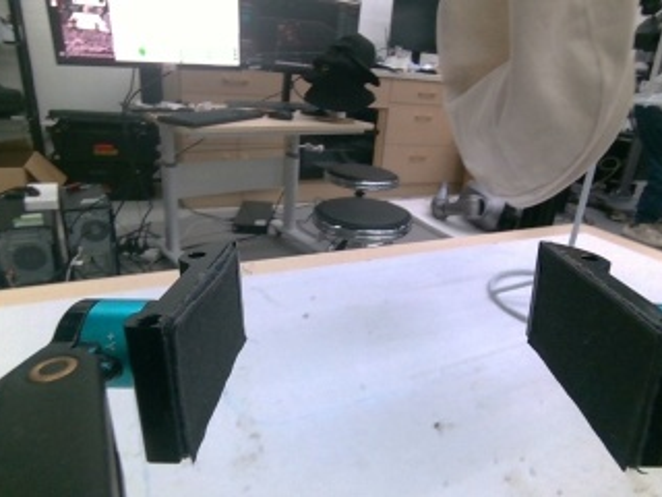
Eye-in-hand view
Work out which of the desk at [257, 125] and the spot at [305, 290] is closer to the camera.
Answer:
The spot at [305, 290]
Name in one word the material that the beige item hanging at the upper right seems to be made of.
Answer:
Fabric
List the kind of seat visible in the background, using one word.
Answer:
Stools
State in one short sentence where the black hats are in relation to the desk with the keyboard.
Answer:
The black hats are stacked above the right end of the desk.
